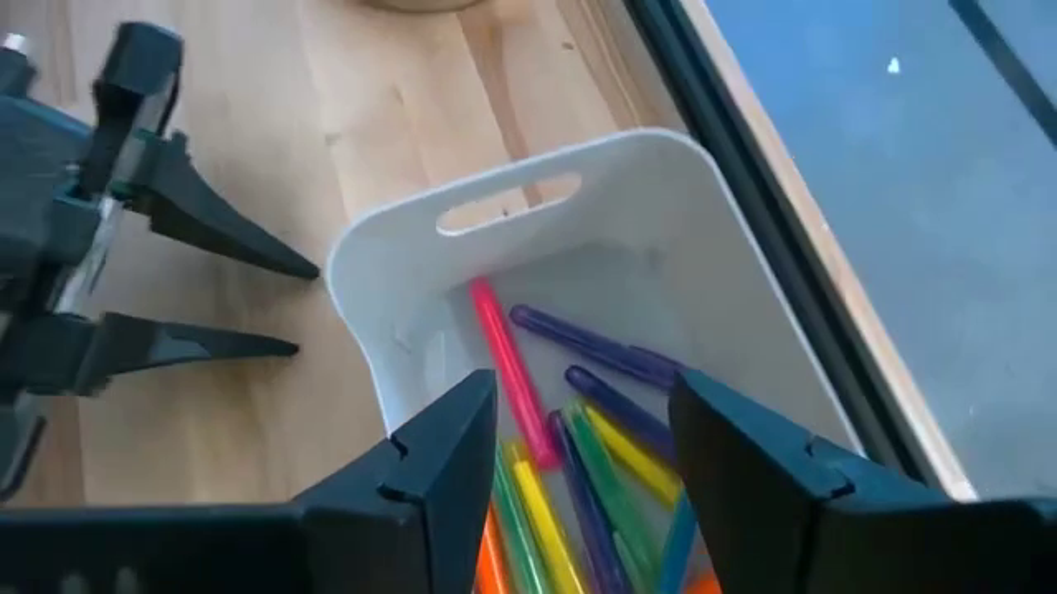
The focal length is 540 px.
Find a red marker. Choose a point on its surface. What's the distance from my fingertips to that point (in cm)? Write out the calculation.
Where the fingertips would meet: at (590, 388), depth ≈ 10.9 cm
Red marker: at (522, 396), depth ≈ 23.1 cm
Ahead = object depth - fingertip depth = 23.1 - 10.9 = 12.2 cm
Right of the fingertips ≈ -1.7 cm
Down from the fingertips ≈ 2.4 cm
Straight-line distance = √(ahead² + right² + down²) = √(12.2² + (-1.7)² + 2.4²) = 12.5 cm
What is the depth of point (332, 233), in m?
0.262
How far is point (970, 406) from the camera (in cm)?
113.6
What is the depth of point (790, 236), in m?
0.248
